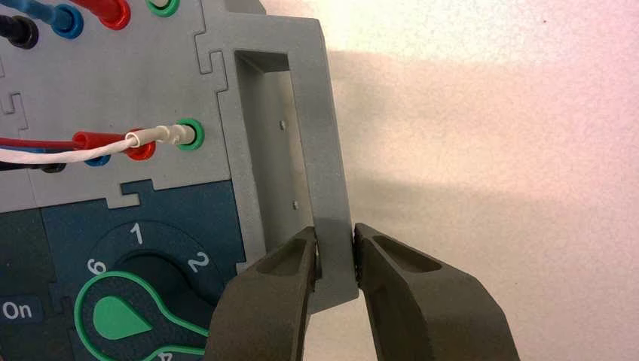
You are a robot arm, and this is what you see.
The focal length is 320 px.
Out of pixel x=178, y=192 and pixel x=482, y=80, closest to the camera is pixel x=178, y=192.
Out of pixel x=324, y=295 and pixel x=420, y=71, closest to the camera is pixel x=324, y=295.
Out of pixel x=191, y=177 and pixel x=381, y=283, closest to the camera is pixel x=381, y=283.
